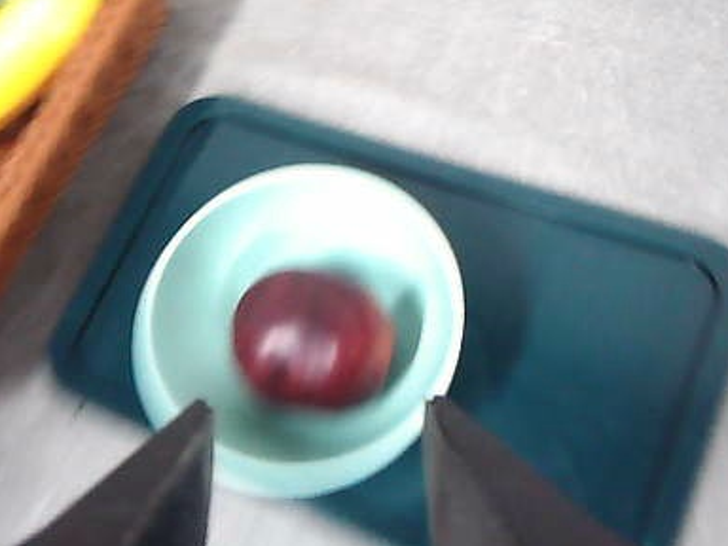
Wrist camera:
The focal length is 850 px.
Determine whether the dark maroon plum is wider than 20 centimeters.

nope

Tell me how far into the scene the dark maroon plum sits, measured from the camera.

about 30.5 centimeters

Depth to the teal bowl, please.

about 34.0 centimeters

